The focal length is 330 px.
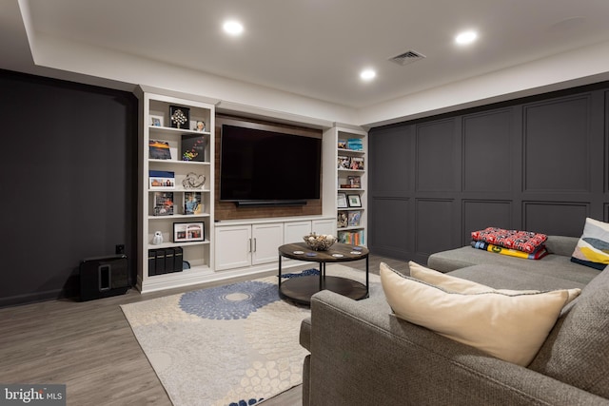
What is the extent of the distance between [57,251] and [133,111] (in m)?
1.72

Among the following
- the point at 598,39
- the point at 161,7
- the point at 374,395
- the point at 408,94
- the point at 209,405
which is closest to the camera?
the point at 374,395

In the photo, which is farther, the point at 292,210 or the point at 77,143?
the point at 292,210

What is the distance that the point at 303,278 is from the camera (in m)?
3.73

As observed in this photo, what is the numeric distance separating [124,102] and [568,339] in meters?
4.26

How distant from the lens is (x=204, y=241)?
4.04m

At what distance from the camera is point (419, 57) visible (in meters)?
3.45

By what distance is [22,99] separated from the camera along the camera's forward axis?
3.19 m

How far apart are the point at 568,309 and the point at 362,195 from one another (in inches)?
191

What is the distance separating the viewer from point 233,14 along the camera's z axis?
8.73 ft

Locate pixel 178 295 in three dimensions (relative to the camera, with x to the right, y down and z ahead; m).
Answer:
(-1.32, 0.97, 3.40)

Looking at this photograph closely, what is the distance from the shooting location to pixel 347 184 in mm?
5641

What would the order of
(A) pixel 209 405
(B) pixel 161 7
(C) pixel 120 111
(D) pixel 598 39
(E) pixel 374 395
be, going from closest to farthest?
(E) pixel 374 395, (A) pixel 209 405, (B) pixel 161 7, (D) pixel 598 39, (C) pixel 120 111

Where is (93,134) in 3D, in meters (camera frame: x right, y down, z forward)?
(-2.31, -0.75, 3.56)

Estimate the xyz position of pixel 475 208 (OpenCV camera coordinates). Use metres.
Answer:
(2.28, 0.08, 4.33)

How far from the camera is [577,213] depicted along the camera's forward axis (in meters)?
3.49

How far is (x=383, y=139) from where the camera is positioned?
18.0ft

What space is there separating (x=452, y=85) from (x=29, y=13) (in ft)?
14.5

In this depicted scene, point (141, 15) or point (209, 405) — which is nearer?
point (209, 405)

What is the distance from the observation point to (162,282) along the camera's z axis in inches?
143

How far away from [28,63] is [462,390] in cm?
400

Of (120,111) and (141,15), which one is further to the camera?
(120,111)

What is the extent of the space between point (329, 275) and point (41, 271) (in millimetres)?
3090
